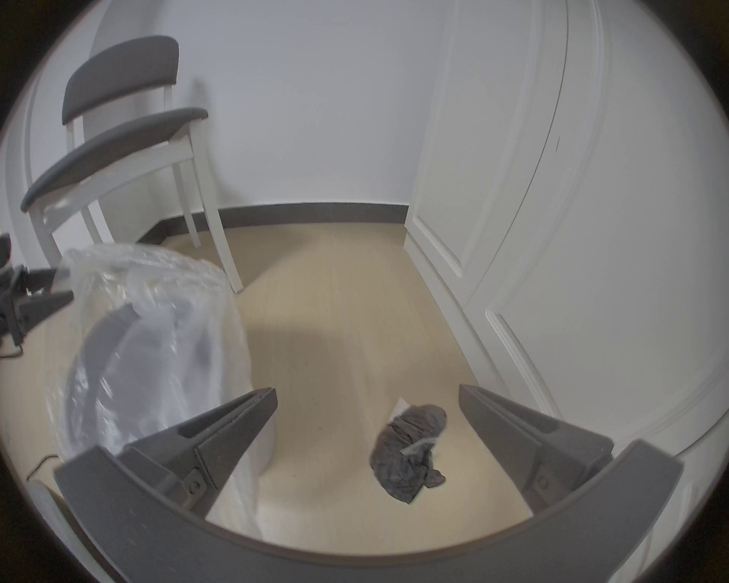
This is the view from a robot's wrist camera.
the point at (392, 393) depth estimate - 35.4 cm
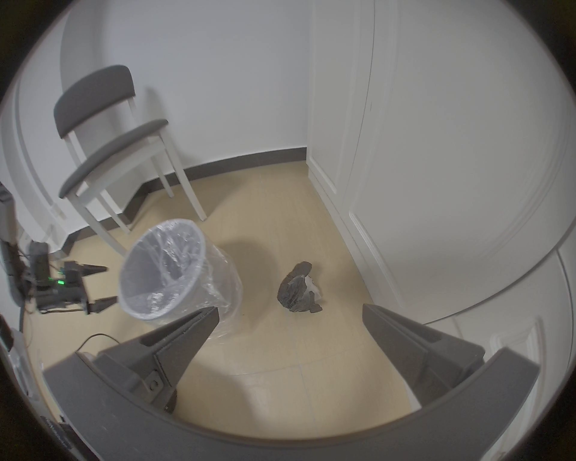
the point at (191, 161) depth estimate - 79.3 cm
